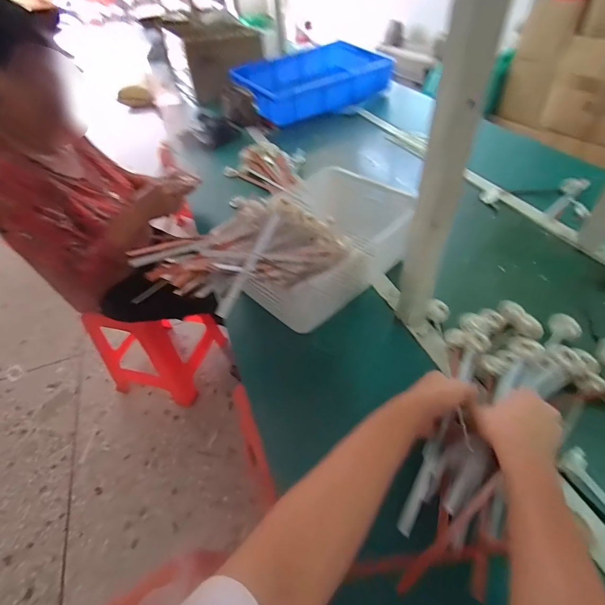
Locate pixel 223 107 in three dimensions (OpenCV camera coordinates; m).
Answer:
(-0.342, -0.841, 1.496)

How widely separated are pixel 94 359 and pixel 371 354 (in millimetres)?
1522

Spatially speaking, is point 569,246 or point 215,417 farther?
point 215,417

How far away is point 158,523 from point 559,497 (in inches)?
47.33

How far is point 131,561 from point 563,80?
117.52 inches

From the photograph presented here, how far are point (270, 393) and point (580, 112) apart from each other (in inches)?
92.99

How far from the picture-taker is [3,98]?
2.240 feet

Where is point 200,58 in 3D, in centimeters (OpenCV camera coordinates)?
(-51.4, -122.8, 174.4)

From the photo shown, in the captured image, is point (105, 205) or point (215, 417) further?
point (215, 417)

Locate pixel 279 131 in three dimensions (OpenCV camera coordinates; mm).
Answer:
(-94, -710, 1439)

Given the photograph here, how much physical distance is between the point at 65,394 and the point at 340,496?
1.595 meters

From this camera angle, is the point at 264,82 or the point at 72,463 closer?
the point at 72,463

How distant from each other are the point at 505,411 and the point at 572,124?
2.316 meters

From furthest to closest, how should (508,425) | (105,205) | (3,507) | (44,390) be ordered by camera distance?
1. (44,390)
2. (3,507)
3. (105,205)
4. (508,425)

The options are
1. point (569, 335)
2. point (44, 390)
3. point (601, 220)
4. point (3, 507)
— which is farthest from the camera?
point (44, 390)

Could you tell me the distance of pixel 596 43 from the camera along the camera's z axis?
5.852 ft

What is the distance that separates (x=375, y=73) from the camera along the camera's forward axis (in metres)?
1.506

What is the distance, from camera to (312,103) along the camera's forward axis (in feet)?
4.829

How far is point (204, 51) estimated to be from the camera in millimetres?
1726

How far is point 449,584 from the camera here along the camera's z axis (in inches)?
14.70

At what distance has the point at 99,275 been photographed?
823 mm

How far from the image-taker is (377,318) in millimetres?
661

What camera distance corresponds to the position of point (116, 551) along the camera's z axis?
1093mm
